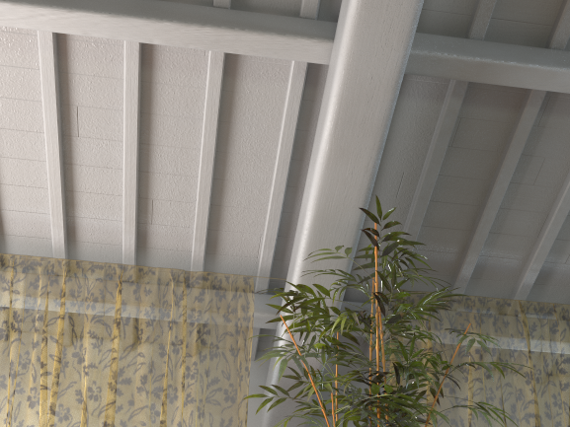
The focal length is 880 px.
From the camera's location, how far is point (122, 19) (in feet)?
13.7

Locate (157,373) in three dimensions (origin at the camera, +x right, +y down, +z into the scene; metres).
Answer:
(-1.83, 2.30, 12.50)

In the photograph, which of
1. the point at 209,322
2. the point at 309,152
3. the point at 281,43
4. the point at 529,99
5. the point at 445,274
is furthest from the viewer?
the point at 209,322

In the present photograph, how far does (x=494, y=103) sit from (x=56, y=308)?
9.52 metres

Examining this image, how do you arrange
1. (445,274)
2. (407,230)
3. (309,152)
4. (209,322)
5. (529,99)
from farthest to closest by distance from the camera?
1. (209,322)
2. (445,274)
3. (407,230)
4. (309,152)
5. (529,99)

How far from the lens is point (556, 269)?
223 inches

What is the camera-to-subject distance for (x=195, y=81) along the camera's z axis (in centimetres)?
470

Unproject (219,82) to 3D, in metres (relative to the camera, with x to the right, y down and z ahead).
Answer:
(-0.34, -0.68, 4.63)

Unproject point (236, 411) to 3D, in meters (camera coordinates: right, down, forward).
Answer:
(-0.67, 2.73, 11.93)

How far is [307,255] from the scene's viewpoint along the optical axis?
476 cm

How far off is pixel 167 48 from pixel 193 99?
33 centimetres

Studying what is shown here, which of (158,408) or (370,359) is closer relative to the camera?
(370,359)

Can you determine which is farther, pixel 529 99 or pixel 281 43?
pixel 529 99

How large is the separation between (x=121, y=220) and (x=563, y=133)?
2644 millimetres

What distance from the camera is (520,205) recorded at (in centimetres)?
530

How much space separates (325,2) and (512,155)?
1.41 metres

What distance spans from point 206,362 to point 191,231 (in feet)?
22.5

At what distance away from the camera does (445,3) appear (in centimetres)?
441

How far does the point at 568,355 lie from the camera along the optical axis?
10512 mm

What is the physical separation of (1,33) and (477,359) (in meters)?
8.13

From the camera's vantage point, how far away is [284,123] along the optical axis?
15.8ft

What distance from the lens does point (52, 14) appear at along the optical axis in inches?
163

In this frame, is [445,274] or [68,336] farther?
[68,336]
